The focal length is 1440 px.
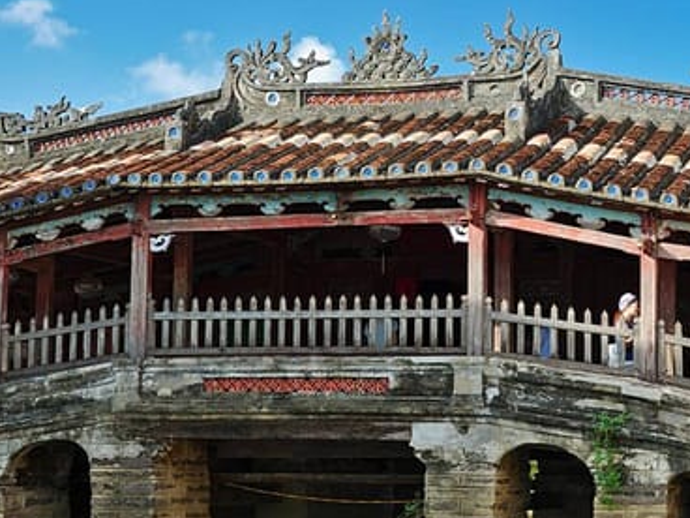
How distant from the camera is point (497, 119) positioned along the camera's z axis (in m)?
15.9

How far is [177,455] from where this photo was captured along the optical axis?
1500cm

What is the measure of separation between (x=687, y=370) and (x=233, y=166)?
5.27 meters

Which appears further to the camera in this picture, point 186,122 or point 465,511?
point 186,122

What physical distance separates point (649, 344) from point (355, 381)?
2.91m

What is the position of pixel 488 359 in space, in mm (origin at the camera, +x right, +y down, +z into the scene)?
(1388, 969, 13802)

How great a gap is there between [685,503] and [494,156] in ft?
13.4

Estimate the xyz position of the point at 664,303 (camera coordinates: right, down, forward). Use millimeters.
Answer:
(3098, 424, 13737)

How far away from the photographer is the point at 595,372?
44.1ft

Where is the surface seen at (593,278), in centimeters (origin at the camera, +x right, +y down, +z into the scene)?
(300, 24, 1718)

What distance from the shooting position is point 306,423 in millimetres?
14407

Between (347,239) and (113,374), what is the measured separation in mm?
4530

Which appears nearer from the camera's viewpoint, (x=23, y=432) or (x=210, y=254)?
(x=23, y=432)

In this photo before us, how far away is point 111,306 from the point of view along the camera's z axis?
1945 centimetres

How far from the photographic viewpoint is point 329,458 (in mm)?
17102

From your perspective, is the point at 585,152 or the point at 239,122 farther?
the point at 239,122

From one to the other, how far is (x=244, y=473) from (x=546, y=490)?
142 inches

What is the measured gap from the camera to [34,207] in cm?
1497

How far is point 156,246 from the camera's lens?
14.8 metres

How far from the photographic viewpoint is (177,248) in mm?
15263

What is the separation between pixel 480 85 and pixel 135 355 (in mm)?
5055
